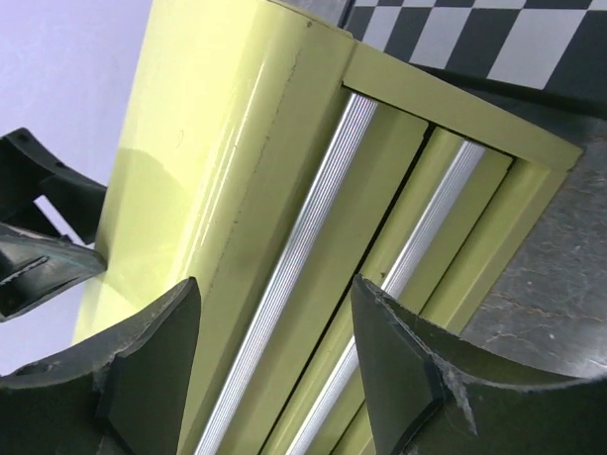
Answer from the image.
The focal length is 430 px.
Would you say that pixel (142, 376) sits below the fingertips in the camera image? Yes.
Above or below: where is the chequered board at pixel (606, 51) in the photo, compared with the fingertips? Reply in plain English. The chequered board at pixel (606, 51) appears above the fingertips in the photo.
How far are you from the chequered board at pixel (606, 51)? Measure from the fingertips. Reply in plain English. Distance from the claw tips to the chequered board is estimated at 6.7 in.
